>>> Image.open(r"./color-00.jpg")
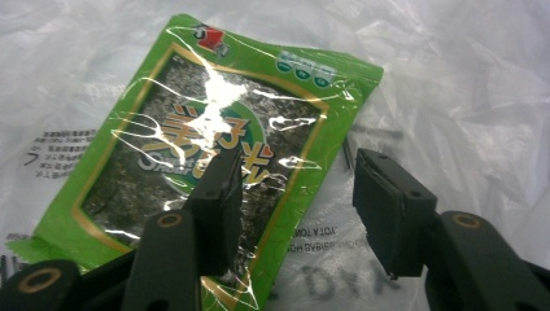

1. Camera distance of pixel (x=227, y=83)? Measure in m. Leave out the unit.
0.136
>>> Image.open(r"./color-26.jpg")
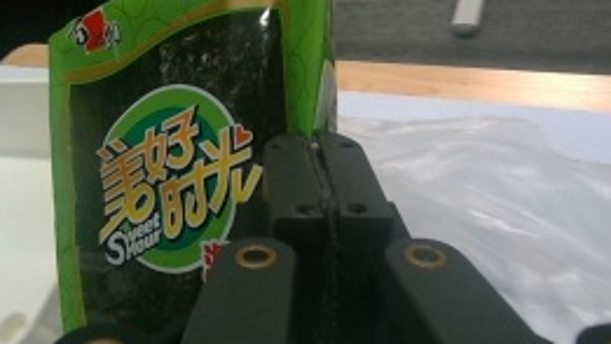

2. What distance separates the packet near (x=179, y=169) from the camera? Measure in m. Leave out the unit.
0.136
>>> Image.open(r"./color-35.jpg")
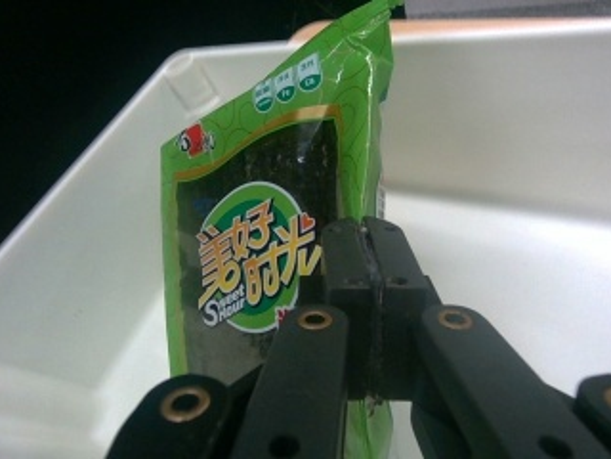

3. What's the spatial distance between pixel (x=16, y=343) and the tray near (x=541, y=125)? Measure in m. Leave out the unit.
0.227
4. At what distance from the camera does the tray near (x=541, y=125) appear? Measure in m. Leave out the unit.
0.147
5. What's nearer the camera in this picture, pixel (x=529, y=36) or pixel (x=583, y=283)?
pixel (x=529, y=36)
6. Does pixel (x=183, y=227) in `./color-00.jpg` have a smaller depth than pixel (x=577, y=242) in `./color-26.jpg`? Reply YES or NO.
YES
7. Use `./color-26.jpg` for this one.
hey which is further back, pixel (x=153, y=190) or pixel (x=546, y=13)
pixel (x=546, y=13)
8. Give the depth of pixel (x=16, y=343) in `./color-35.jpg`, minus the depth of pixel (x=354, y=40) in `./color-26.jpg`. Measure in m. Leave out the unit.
-1.305
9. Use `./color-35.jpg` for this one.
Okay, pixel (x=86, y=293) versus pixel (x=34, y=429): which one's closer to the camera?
pixel (x=34, y=429)
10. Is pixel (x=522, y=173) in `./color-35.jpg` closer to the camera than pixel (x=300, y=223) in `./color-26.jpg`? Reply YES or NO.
NO
